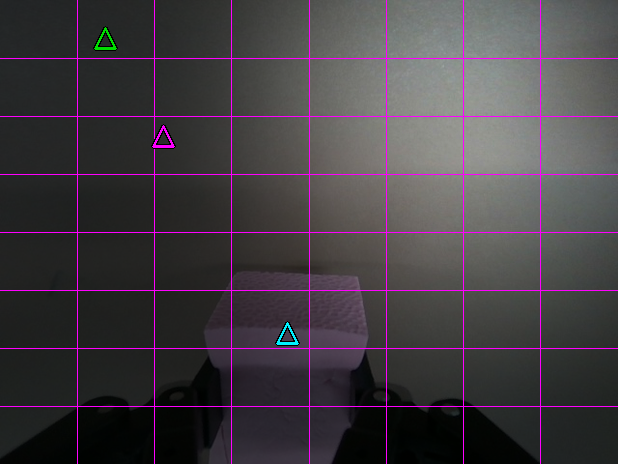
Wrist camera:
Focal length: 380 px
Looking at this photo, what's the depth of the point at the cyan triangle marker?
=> 13.1 cm
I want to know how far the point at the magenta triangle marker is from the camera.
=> 20.2 cm
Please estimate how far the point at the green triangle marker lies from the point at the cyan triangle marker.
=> 17.4 cm
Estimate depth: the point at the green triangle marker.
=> 18.8 cm
